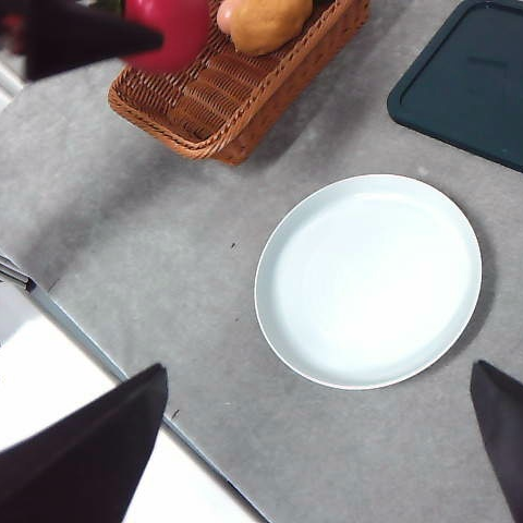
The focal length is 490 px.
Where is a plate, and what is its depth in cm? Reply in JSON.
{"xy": [367, 279], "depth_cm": 40.3}
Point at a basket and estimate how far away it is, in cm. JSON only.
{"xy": [240, 88], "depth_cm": 54.9}
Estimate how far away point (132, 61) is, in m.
0.341
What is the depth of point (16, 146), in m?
0.662
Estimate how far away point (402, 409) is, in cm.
35.3
